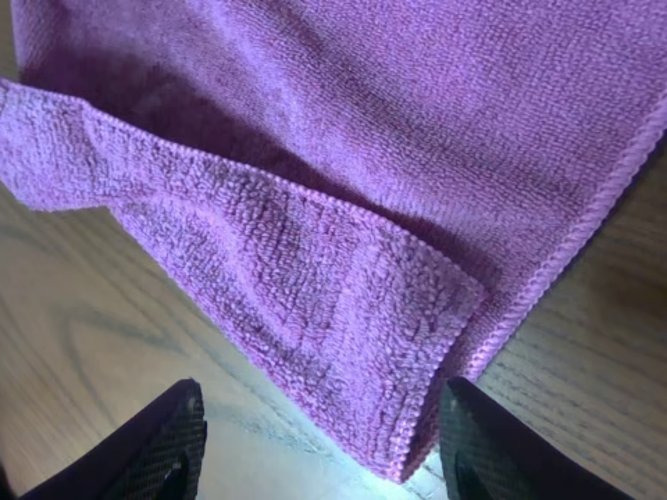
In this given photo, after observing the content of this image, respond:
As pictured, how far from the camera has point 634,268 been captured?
0.114m

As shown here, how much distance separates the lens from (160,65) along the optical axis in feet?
0.589

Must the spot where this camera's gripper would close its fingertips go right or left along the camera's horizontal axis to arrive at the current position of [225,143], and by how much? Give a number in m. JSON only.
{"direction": "left", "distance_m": 0.036}

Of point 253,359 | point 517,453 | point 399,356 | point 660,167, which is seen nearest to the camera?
point 517,453

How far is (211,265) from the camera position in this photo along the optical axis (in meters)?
0.171

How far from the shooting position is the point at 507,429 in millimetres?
71

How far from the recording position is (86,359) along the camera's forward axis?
0.247 m

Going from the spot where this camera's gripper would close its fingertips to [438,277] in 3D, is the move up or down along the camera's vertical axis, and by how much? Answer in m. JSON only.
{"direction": "up", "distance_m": 0.027}

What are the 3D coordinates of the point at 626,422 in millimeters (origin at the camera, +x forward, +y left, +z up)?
(118, -75, -44)

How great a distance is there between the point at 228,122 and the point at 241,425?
12.4 cm

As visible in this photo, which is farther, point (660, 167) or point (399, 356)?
point (399, 356)

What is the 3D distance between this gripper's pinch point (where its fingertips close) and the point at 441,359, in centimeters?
4.7

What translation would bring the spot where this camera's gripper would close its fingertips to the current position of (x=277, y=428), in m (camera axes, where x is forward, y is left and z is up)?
(0.084, 0.019, -0.037)

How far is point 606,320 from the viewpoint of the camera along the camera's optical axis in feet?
0.387

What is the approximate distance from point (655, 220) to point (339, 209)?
81 mm

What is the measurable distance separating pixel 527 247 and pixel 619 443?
5.6cm

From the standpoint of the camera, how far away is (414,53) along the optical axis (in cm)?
12.9

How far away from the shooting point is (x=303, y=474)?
17.5 centimetres

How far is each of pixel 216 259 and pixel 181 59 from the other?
80mm

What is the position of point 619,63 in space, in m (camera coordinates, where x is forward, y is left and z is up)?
(0.106, -0.066, 0.044)

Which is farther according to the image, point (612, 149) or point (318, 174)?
point (318, 174)

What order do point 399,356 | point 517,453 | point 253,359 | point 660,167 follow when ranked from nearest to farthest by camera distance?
point 517,453 → point 660,167 → point 399,356 → point 253,359

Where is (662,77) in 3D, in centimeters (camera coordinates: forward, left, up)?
(10.3, -7.4, 3.9)

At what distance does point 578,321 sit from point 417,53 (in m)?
0.086

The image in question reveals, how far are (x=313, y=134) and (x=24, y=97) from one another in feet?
0.409

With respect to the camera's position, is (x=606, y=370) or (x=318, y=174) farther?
(x=318, y=174)

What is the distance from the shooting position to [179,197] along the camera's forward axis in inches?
6.42
